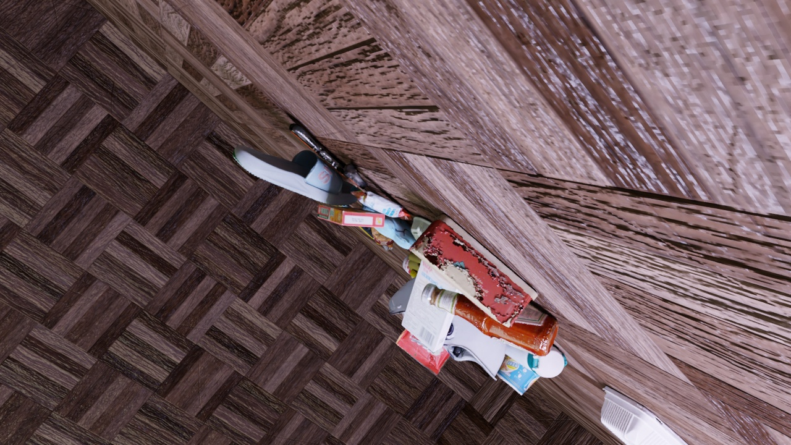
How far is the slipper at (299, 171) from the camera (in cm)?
104.2
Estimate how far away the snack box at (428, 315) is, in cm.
98.5
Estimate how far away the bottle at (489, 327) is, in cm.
85.0
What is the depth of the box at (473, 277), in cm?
77.2
